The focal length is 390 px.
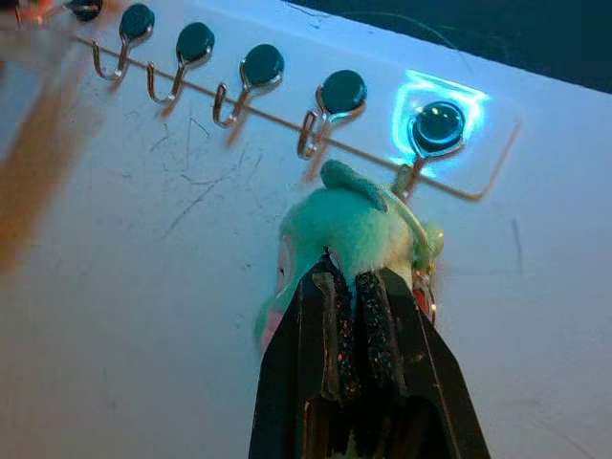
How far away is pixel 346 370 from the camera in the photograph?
0.227ft

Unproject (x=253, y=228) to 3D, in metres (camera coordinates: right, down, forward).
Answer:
(-0.024, 0.002, 0.174)

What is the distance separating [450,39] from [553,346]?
12.8 cm

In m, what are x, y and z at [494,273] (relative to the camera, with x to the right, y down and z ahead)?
(0.068, 0.018, 0.140)

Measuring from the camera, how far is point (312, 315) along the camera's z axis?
79 millimetres

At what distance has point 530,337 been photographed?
132 mm

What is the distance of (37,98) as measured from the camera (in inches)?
9.38

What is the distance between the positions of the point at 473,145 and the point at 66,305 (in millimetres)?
209

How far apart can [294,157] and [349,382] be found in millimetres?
122

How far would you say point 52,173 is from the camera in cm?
22.2

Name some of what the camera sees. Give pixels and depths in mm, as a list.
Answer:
- teal plush keychain (349, 225): 103 mm

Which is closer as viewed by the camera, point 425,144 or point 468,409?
point 468,409

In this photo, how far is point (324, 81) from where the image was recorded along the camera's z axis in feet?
0.581

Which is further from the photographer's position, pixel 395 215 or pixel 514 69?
pixel 514 69

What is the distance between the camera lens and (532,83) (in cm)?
15.2

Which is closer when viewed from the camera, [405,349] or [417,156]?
[405,349]

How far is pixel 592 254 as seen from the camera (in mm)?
132

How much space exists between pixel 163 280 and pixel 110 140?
0.089 m
